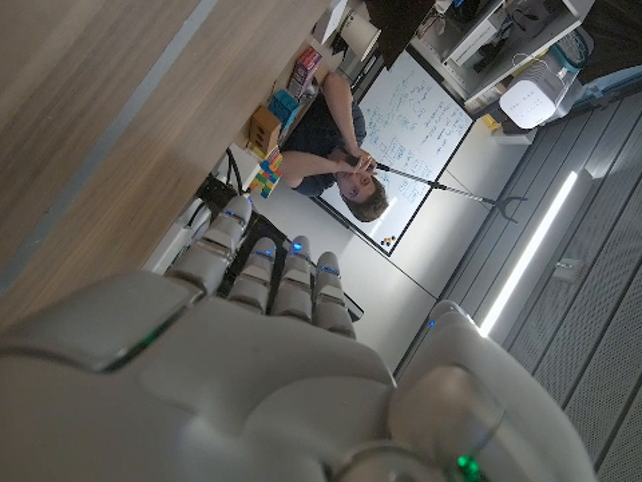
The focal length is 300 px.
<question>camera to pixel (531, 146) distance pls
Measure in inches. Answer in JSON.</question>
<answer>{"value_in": 100.6}</answer>
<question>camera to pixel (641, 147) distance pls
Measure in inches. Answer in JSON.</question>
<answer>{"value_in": 62.0}</answer>
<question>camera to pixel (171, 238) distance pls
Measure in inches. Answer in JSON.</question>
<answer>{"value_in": 21.3}</answer>
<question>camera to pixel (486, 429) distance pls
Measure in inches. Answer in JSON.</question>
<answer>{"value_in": 2.2}</answer>
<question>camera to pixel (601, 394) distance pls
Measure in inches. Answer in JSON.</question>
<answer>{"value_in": 43.4}</answer>
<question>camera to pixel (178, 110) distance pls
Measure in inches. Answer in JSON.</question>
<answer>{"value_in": 12.4}</answer>
